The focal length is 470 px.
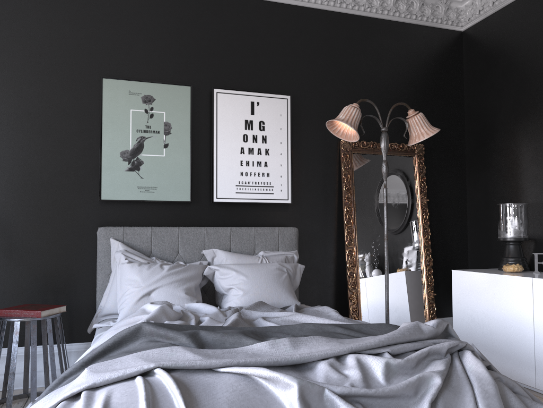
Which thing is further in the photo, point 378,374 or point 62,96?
point 62,96

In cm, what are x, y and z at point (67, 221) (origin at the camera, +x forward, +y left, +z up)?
(396, 172, -7)

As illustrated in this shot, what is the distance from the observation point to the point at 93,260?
4.01 m

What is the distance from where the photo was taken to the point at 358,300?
15.0ft

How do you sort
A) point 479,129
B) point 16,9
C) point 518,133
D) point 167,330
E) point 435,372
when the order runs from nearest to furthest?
point 435,372 < point 167,330 < point 16,9 < point 518,133 < point 479,129

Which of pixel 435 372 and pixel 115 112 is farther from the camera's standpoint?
pixel 115 112

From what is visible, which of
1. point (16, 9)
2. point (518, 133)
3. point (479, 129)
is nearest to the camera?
point (16, 9)

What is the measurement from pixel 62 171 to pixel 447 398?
3419 mm

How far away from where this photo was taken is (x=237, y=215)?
4426 mm

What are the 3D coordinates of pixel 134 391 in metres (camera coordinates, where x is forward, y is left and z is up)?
(1.72, 0.50, -0.65)

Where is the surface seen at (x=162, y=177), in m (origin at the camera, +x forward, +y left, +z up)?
(4.18, 0.97, 0.32)

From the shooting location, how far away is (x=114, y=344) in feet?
6.98

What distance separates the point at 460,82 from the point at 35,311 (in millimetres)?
4788

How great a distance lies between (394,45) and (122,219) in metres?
3.34

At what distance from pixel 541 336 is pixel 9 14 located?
16.2 feet

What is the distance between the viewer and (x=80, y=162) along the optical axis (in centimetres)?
402

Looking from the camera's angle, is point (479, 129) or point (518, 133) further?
point (479, 129)

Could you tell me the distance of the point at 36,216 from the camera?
153 inches

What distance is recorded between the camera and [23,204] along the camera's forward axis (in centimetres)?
387

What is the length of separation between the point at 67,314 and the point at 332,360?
276 centimetres

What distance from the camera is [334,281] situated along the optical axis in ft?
15.4

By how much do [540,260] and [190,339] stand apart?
3.61 meters

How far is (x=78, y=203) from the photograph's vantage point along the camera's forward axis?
13.1ft
